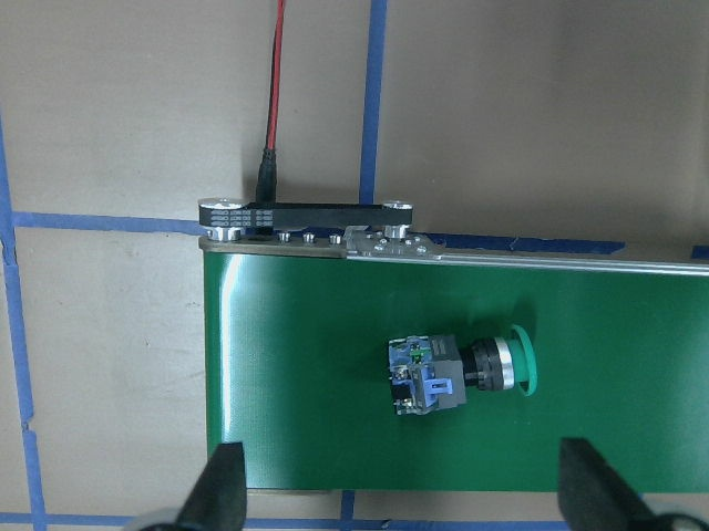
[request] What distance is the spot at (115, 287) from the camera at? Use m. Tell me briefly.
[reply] About 0.355 m.
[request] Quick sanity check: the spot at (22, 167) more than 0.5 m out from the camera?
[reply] no
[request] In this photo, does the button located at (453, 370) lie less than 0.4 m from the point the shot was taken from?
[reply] yes
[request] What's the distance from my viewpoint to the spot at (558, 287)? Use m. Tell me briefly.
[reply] Close to 0.297 m.
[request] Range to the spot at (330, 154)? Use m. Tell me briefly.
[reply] Close to 0.340 m.
